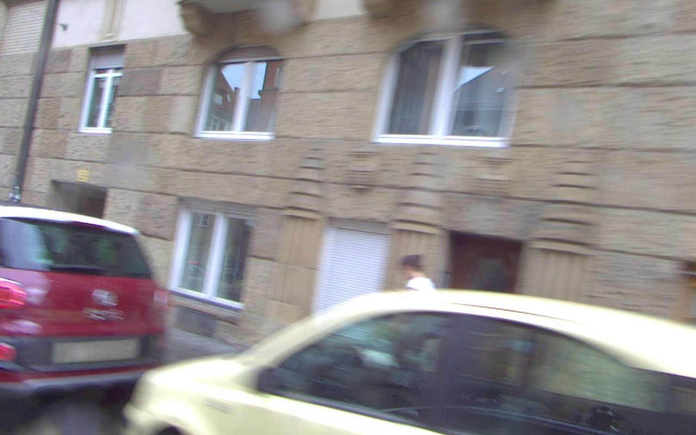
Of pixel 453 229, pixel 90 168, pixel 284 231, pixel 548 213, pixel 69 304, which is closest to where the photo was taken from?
pixel 69 304

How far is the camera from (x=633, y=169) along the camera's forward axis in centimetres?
570

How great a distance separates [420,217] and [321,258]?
1.79 meters

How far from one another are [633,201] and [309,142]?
458 cm

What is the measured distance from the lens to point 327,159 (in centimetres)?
806

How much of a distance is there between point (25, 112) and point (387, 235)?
10286 millimetres

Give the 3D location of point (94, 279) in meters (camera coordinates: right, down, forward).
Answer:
(-1.97, 0.47, 4.30)

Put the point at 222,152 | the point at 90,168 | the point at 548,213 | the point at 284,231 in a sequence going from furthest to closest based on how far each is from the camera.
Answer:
the point at 90,168
the point at 222,152
the point at 284,231
the point at 548,213

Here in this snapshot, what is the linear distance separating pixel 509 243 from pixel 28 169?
36.9ft

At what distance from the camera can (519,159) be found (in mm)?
6439

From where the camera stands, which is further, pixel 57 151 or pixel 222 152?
pixel 57 151

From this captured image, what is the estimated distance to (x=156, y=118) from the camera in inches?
416

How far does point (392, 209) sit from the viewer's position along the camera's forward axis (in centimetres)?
731

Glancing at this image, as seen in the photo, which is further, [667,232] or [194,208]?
[194,208]

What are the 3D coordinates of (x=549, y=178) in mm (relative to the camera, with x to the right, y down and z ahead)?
(2349, -437, 6189)

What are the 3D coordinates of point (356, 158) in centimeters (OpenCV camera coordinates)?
(13, -78, 764)

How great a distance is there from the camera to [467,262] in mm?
7028

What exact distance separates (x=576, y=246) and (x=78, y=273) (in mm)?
4782

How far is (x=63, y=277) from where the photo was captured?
13.5ft

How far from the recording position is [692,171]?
5.37 meters

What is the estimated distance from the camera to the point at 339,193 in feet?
25.7

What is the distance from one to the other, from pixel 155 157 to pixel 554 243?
7.47 metres
